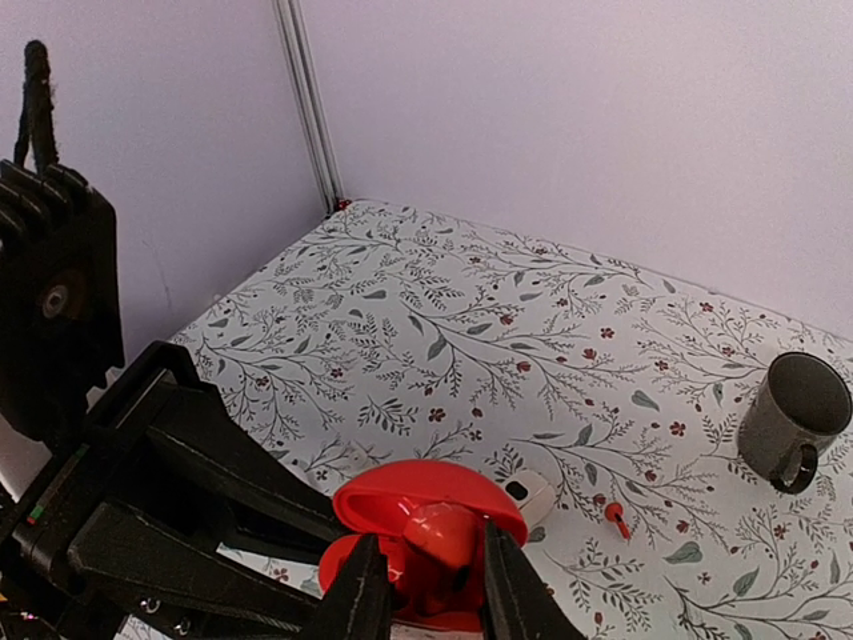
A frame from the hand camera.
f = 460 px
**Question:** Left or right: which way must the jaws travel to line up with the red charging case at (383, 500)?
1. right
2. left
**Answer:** 2.

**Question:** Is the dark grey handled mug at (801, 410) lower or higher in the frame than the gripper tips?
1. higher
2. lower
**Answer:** 1.

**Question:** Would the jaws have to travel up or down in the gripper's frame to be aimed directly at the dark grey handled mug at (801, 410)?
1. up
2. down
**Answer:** 2.

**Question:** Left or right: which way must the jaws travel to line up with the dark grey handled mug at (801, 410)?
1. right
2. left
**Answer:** 1.

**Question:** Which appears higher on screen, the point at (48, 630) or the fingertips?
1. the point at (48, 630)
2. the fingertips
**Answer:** 2.

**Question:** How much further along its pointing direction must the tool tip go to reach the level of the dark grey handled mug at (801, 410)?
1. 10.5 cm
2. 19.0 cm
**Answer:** 2.

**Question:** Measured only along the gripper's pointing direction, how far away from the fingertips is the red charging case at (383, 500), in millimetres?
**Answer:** 11 mm.

